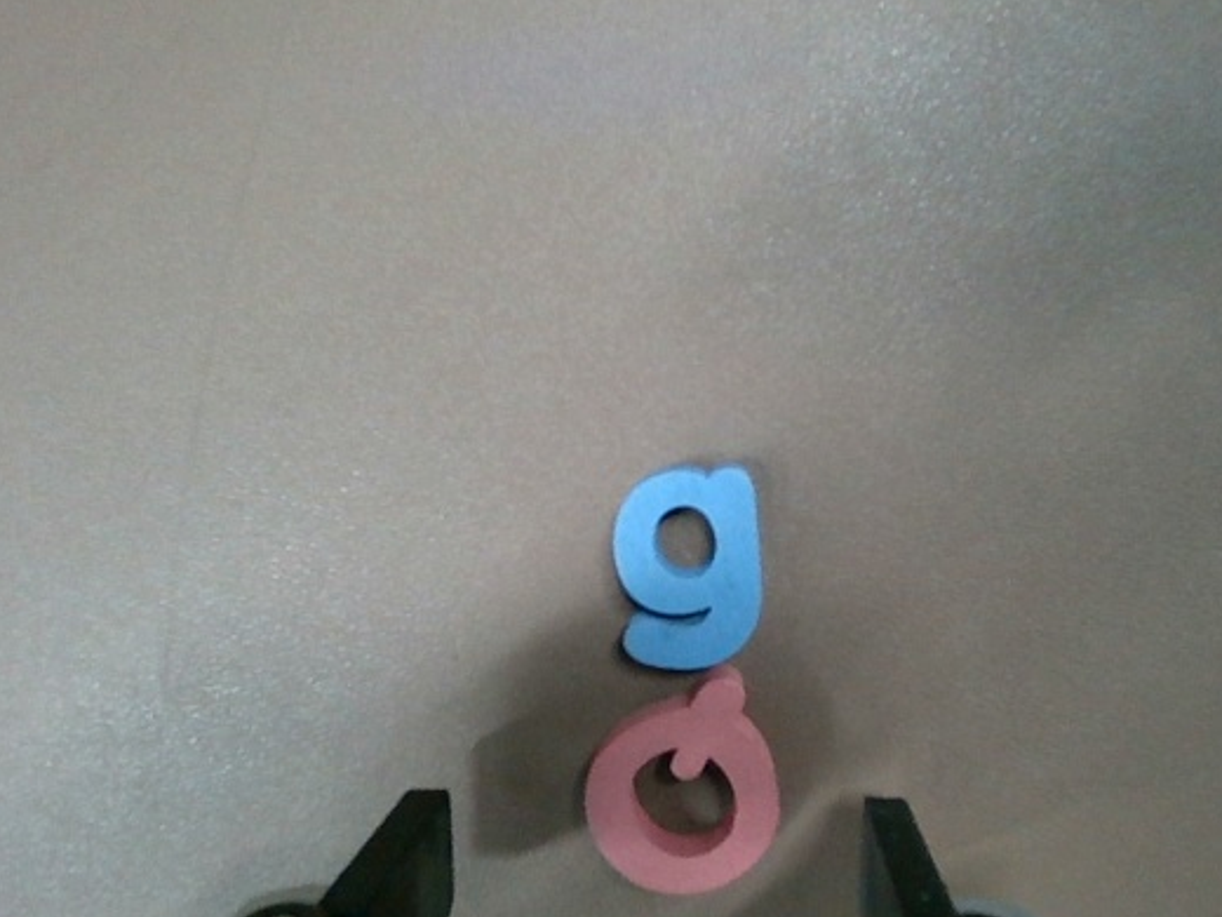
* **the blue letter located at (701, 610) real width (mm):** 23
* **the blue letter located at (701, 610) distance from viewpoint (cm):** 15
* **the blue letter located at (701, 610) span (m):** 0.03
